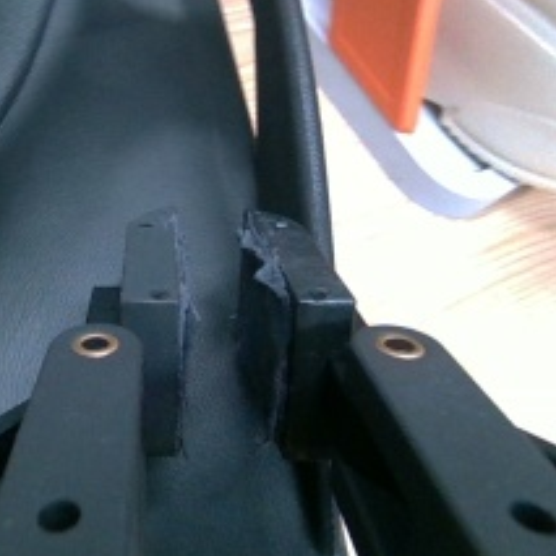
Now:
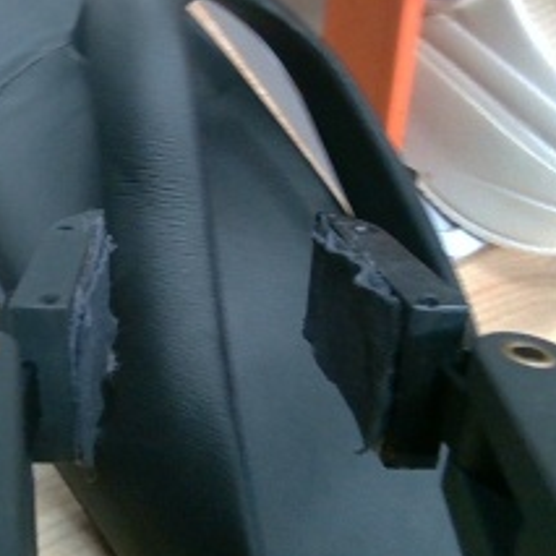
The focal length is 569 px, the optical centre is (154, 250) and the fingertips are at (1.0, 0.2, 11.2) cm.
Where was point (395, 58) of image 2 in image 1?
out of view
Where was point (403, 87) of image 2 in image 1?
[432, 0]
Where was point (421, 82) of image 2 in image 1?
out of view
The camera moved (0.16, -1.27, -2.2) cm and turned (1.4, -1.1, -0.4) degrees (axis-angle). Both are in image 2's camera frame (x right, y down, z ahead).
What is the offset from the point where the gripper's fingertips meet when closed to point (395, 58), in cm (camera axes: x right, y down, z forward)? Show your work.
In image 1: out of view, so can't triangulate
Estimated depth ~ 16.8 cm
Right of the camera = (x - centre x) * depth / focal length = (395 - 154) * 16.8 / 569 = 7.1 cm
Down from the camera = (y - centre y) * depth / focal length = (58 - 250) * 16.8 / 569 = -5.7 cm
Offset = (right, down, depth) - fingertips = (7.1, -5.7, 16.8) - (1.0, 0.2, 11.2) = (6.1, -5.9, 5.6) cm
Between the fingers? no
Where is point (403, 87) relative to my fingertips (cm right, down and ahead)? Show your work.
In image 1: (432, 0)
Lens distortion: small
Without the rotation = (432, 0) rotated by (-1.4, 1.1, 0.4) degrees = (444, 16)
Shift in y = 16 - 87 = -71 px
Pixels from centre = 16 - 250 = -234 px
Depth = (focal length * move down - pixels from centre * move ahead) / shift = (569 * (-1.27) - (-234) * (-2.2)) / (-71) = (-722.63 - 514.8) / (-71) = -1237.43 / (-71) = 17.4 cm
Right of the camera = (x - centre x) * depth / focal length = (403 - 154) * 17.4 / 569 = 7.6 cm
Down from the camera = (y - centre y) * depth / focal length = (87 - 250) * 17.4 / 569 = -5.0 cm
Offset = (right, down, depth) - fingertips = (7.6, -5.0, 17.4) - (1.0, 0.2, 11.2) = (6.6, -5.2, 6.2) cm
Between the fingers? no
